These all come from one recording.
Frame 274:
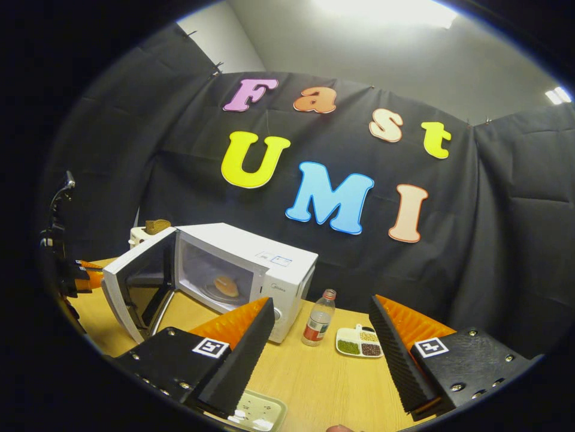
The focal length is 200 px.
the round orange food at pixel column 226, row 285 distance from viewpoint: 51.5 cm
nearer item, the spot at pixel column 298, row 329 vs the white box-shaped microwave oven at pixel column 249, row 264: The white box-shaped microwave oven at pixel column 249, row 264
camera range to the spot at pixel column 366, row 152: 79.7 cm
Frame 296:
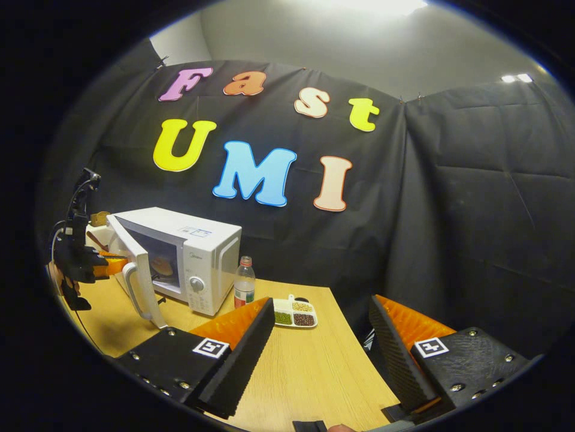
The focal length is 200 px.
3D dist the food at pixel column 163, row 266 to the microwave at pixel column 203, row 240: 23.5 cm
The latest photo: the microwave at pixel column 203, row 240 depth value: 43.8 cm
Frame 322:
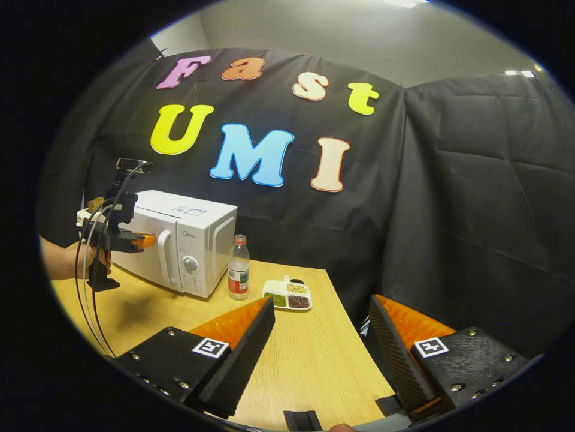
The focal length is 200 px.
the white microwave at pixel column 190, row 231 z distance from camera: 40.1 cm
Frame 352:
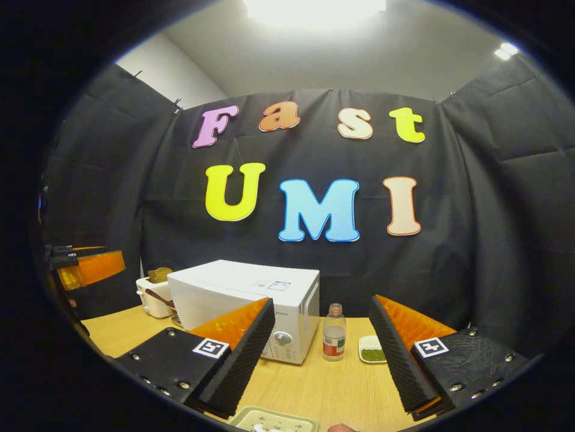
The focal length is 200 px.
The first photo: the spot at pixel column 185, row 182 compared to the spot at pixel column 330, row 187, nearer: The spot at pixel column 330, row 187
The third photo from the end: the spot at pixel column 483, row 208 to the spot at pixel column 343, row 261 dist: 67.0 cm
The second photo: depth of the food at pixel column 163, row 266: 50.5 cm
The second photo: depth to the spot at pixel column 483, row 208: 37.3 cm
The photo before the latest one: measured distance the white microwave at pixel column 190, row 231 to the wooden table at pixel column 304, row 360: 40.8 cm
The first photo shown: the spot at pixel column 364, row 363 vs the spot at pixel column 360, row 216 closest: The spot at pixel column 364, row 363
